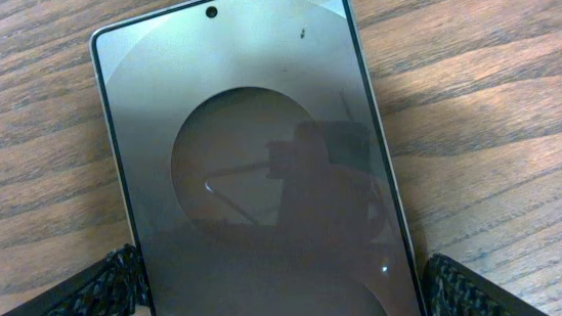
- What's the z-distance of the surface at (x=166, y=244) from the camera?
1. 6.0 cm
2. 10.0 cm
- 2
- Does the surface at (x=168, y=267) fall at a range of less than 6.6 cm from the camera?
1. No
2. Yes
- 1
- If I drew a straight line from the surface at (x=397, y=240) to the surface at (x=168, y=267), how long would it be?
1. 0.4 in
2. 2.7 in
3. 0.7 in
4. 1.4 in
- 2
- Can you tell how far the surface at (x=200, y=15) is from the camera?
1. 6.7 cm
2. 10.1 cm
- 2
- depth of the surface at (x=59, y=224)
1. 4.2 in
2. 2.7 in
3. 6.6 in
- 1
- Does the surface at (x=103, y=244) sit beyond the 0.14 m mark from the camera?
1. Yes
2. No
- 2
